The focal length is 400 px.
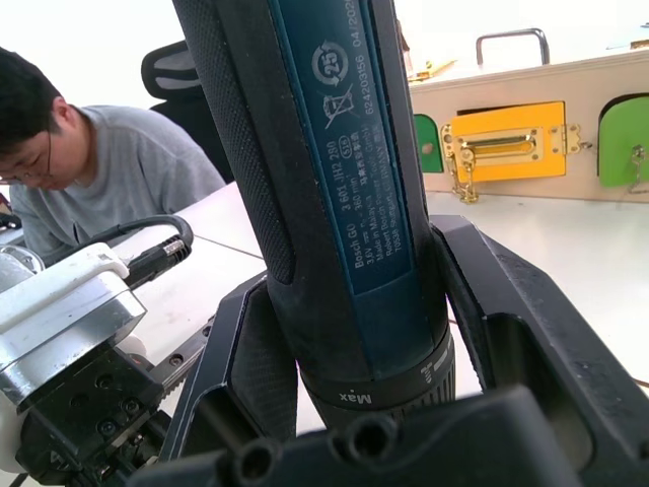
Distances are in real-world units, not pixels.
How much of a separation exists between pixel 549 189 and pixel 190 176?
713mm

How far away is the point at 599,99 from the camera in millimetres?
311

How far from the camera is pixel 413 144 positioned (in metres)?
0.07

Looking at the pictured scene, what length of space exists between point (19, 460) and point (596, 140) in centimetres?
41.1

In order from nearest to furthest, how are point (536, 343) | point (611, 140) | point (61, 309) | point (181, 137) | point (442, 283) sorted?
point (536, 343), point (442, 283), point (61, 309), point (611, 140), point (181, 137)

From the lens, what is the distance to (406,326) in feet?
0.24

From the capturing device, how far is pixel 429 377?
0.261ft

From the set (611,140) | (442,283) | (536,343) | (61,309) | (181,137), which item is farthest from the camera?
(181,137)

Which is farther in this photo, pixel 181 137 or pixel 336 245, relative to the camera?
pixel 181 137

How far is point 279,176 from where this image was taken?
0.06 metres

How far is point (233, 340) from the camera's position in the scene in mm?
67

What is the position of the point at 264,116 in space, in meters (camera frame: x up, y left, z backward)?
(0.019, 0.009, -0.058)

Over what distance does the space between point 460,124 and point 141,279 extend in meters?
0.33

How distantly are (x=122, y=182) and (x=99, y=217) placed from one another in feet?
0.35

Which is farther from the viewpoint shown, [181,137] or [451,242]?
[181,137]

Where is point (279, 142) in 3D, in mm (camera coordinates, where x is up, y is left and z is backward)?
(15, 7, -59)

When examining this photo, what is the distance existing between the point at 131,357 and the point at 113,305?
0.150 feet

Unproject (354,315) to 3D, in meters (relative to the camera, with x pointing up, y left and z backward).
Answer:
(-0.013, -0.005, -0.069)

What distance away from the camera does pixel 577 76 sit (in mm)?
313

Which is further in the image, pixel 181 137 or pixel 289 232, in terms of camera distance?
pixel 181 137

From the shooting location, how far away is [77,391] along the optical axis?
0.13m

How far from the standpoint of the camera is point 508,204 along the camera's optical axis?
39.6 centimetres

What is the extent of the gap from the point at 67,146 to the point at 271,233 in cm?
91.6
